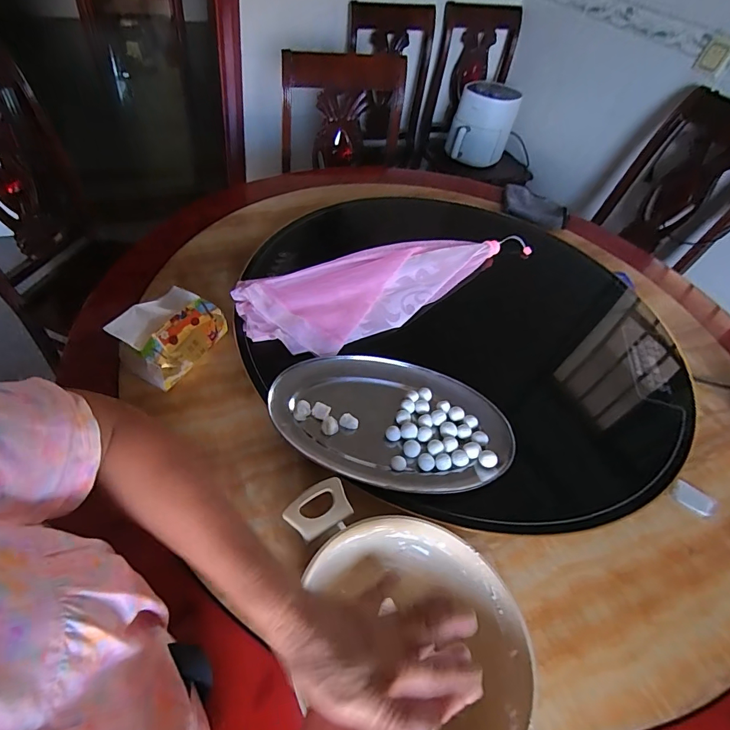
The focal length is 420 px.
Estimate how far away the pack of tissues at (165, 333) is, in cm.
68.1
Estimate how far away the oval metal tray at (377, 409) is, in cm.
60.1
